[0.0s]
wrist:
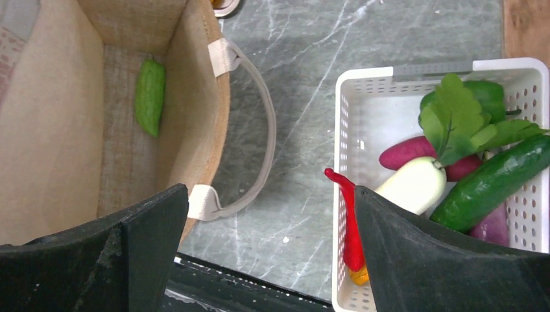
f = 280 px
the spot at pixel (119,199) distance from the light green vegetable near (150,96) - 17.9 cm
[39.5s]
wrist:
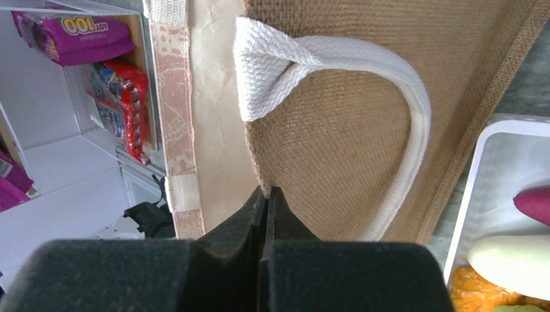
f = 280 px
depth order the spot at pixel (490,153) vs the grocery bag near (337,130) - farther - the spot at pixel (490,153)
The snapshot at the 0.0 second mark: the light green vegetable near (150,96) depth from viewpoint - 47.5 cm
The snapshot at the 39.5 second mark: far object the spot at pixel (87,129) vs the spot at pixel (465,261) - the spot at pixel (87,129)
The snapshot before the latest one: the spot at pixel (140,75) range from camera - 48.1 cm
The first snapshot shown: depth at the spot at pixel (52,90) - 31.2 cm
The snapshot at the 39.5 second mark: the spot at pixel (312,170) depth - 14.9 cm
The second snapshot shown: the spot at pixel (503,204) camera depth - 31.1 cm
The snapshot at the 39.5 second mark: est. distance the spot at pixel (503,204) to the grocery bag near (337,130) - 28.2 cm
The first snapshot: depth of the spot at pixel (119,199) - 46.4 cm
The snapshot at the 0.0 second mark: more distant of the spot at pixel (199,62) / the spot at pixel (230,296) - the spot at pixel (230,296)
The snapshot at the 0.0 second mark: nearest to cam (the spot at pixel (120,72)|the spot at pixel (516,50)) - the spot at pixel (516,50)
